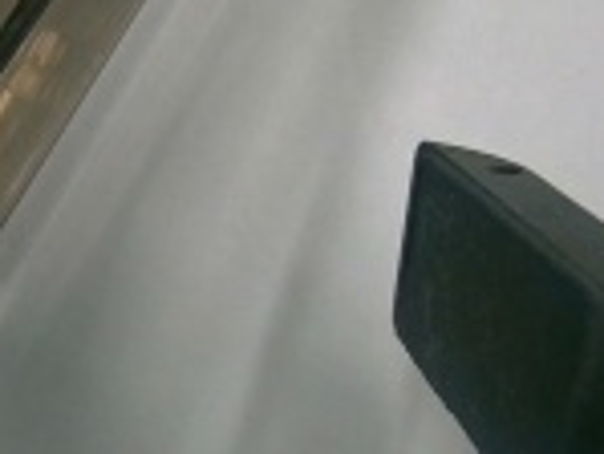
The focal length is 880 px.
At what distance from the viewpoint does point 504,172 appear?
0.315ft

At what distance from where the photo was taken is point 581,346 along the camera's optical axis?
0.08 m

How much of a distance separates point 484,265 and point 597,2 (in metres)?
0.09

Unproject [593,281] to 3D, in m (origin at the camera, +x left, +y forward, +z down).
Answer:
(-0.022, 0.076, 0.004)

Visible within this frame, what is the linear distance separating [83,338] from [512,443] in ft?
0.18

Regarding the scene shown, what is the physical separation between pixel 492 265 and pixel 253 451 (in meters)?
0.04

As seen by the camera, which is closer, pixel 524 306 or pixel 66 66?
pixel 524 306

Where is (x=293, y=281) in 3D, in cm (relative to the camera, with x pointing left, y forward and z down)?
(0.2, 12.3, 0.7)

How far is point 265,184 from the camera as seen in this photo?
129 mm

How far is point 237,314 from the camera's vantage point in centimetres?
11.9

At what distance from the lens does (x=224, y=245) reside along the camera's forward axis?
0.405 ft

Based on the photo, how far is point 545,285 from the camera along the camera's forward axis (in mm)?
80

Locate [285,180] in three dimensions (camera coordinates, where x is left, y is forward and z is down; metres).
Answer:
(0.003, 0.130, -0.007)

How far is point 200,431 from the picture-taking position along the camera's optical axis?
0.11 m

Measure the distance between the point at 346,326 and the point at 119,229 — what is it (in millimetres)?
34

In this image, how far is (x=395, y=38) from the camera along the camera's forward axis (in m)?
0.15

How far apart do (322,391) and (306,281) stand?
0.01 meters

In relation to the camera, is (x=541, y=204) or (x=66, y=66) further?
(x=66, y=66)

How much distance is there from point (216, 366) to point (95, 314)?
0.058ft

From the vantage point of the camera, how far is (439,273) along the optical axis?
0.10 meters
